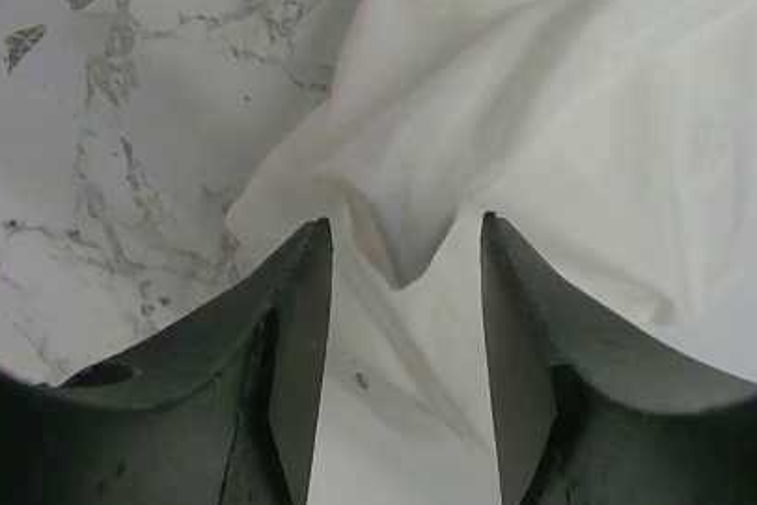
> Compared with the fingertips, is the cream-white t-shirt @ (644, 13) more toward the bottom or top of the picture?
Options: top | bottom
top
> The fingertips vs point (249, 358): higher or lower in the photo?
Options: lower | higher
higher
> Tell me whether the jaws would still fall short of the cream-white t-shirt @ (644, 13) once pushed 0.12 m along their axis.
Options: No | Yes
No
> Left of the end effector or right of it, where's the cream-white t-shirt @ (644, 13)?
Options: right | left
right
